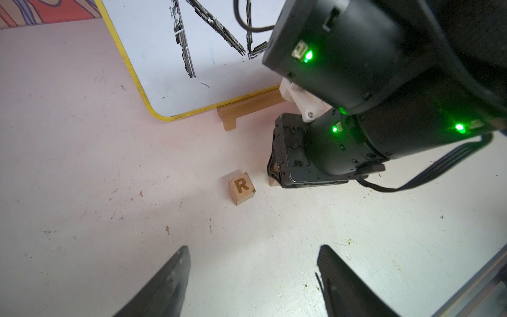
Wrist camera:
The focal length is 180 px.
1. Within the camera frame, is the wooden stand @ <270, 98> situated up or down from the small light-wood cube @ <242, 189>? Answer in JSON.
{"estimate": "up"}
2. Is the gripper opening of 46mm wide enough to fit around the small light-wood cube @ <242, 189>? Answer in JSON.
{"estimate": true}
